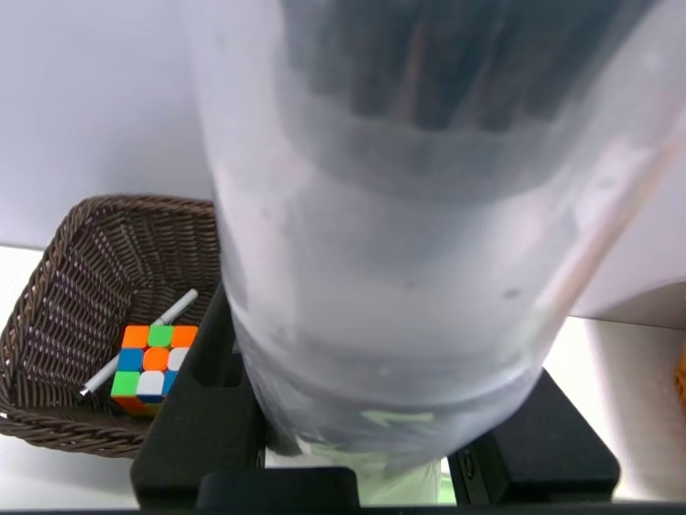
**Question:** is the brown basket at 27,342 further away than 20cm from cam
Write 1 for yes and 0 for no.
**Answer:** 1

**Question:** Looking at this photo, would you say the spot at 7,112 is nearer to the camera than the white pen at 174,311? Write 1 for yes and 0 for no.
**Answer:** 1

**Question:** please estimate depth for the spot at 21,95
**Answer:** roughly 31.5cm

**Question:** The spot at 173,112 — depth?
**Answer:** roughly 31.5cm

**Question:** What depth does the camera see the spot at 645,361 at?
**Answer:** roughly 44.4cm

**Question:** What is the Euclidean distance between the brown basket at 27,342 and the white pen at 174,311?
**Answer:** roughly 12.5cm

